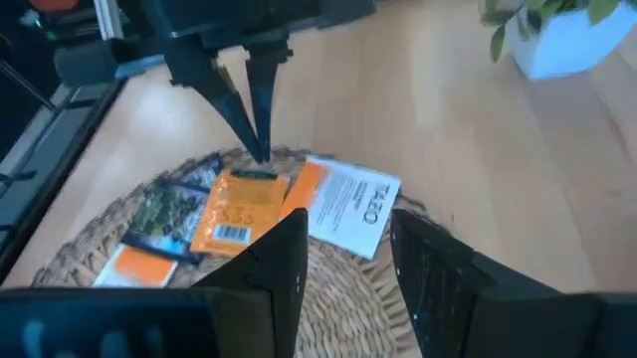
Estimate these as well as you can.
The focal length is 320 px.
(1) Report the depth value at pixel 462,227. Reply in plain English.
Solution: About 22.4 cm from the camera.
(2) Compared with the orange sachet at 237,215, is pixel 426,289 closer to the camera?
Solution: yep
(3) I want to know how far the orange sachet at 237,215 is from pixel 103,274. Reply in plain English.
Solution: Close to 12.0 cm.
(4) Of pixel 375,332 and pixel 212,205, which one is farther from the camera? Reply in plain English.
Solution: Pixel 212,205 is farther.
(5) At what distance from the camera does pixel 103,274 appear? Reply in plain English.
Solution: I'd estimate 26.0 cm.
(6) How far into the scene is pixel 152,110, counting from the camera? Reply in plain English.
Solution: Looks like 39.2 cm.
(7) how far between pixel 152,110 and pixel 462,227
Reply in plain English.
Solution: ~36.3 cm
